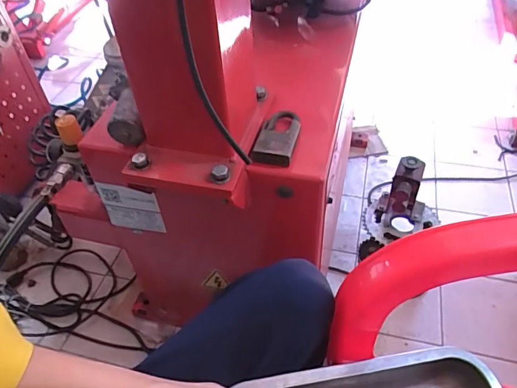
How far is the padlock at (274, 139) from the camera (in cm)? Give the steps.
Edges: (285, 110), (267, 164)
True size ~ 7.6 cm
Size in pixels = sqrt((285 - 267)**2 + (164 - 110)**2) = 57 px
Focal length ~ 420 px
Distance = focal length * true size / size in pixels = 420 * 7.6 / 57 = 56.0 cm
